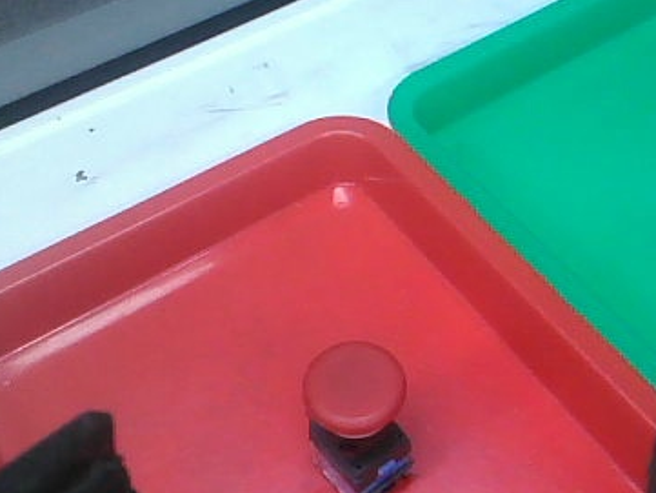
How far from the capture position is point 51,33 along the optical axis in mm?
515

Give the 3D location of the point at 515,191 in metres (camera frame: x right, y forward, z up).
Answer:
(0.101, 0.474, 0.029)

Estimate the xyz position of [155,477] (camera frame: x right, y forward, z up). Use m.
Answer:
(-0.074, 0.388, -0.099)

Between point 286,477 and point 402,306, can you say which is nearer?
point 286,477

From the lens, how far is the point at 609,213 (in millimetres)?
460

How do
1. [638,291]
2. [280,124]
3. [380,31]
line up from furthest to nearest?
[380,31], [280,124], [638,291]

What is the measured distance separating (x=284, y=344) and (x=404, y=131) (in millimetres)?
133

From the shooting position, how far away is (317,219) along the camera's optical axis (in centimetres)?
47.3

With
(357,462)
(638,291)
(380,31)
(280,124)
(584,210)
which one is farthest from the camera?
(380,31)

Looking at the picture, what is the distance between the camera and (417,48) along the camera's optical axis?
21.99 inches

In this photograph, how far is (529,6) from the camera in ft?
1.890

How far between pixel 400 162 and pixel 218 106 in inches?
5.38

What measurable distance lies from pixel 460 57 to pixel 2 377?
0.293 m

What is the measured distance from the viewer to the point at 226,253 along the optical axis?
1.517ft

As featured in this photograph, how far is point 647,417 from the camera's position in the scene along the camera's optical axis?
0.352m

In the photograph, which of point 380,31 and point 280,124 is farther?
point 380,31

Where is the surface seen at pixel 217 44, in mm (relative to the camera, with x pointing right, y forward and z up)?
(-69, 573, 126)

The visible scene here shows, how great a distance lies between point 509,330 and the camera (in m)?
0.408

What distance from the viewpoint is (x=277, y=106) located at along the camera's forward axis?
534mm

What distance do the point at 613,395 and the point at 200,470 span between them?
179mm

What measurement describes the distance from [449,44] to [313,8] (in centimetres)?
9.6

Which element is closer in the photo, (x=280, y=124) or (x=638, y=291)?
(x=638, y=291)

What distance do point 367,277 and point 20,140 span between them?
0.223 meters
